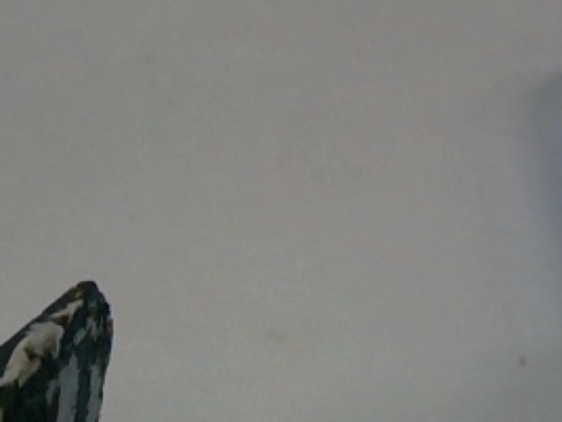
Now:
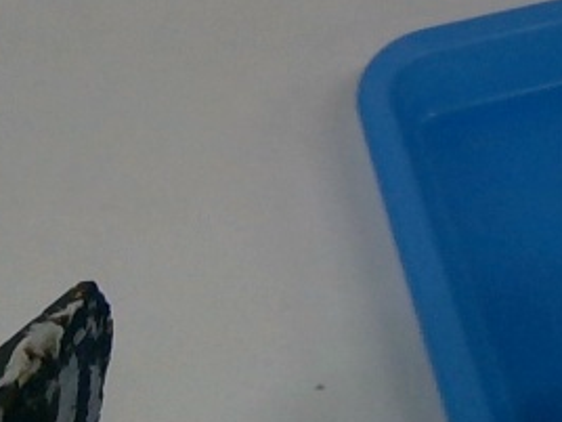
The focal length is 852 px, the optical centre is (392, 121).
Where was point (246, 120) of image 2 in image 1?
[447, 110]
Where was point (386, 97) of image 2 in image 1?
out of view
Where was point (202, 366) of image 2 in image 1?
[406, 332]
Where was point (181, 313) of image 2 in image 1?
[386, 282]
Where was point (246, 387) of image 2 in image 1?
[449, 355]
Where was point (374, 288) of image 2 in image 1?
out of view
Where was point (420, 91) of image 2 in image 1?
out of view
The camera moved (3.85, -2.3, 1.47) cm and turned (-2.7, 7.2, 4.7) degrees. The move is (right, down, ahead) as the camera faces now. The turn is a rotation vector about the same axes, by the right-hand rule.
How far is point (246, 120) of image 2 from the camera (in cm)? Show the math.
Same point in image 1: (447, 110)
Lens distortion: small
Without the rotation = (447, 110) rotated by (2.7, -7.2, -4.7) degrees = (337, 70)
Shift in x = 337 - 246 = 91 px
Pixels from centre = 337 - 392 = -55 px
Depth = (focal length × move right - pixels from centre × move ahead) / shift = (852 × 3.85 - (-55) × 1.47) / 91 = (3280.2 - (-80.85)) / 91 = 3361.05 / 91 = 36.9 cm
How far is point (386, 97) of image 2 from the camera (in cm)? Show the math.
Same point in image 1: out of view, so can't triangulate
Depth by eye ≈ 33.0 cm
